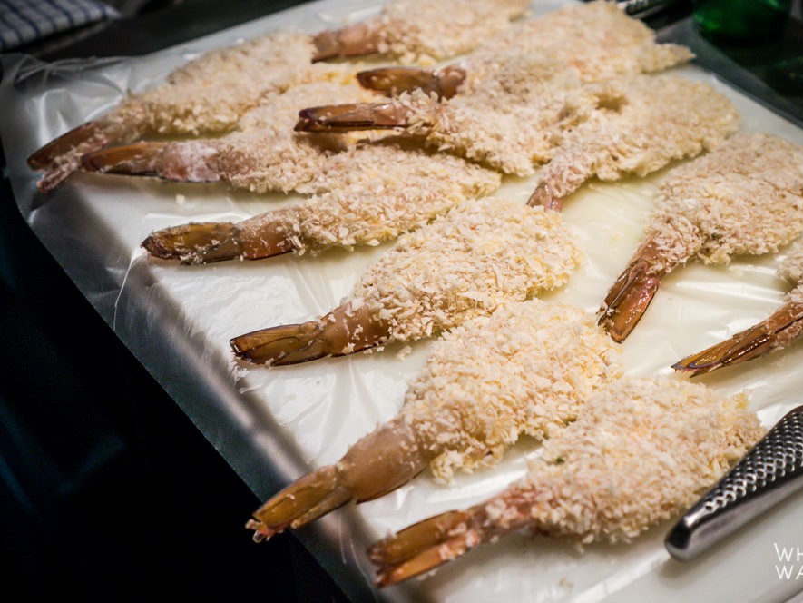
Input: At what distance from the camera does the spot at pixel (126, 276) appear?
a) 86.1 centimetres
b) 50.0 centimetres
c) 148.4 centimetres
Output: b) 50.0 centimetres
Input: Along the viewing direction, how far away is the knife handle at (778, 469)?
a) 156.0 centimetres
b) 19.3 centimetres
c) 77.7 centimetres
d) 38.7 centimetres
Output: d) 38.7 centimetres
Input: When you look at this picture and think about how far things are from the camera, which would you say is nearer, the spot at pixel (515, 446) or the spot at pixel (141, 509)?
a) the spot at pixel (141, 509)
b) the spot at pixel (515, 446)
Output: b) the spot at pixel (515, 446)
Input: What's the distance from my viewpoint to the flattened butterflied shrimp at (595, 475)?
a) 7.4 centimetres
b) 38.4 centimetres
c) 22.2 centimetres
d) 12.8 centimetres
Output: b) 38.4 centimetres
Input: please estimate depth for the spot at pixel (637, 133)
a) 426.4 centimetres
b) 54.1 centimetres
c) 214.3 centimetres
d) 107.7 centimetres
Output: b) 54.1 centimetres
